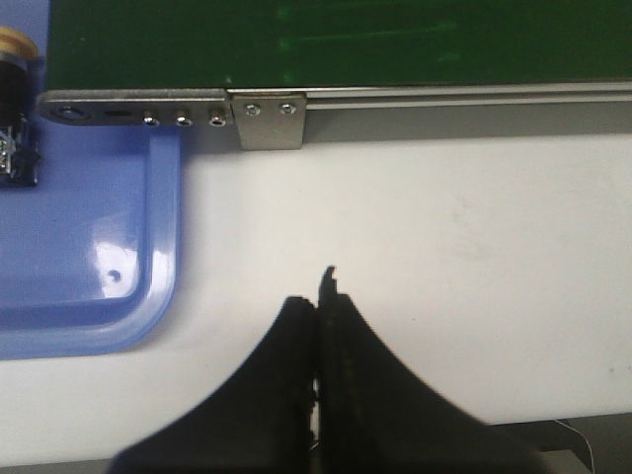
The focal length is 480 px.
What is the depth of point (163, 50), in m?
0.213
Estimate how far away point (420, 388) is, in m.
0.073
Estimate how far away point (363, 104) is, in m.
0.228
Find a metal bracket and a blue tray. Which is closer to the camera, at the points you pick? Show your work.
Metal bracket: at (269, 118), depth ≈ 23.6 cm
Blue tray: at (89, 237), depth ≈ 26.2 cm
Comparison: 23.6 < 26.2
Closer to the camera: metal bracket
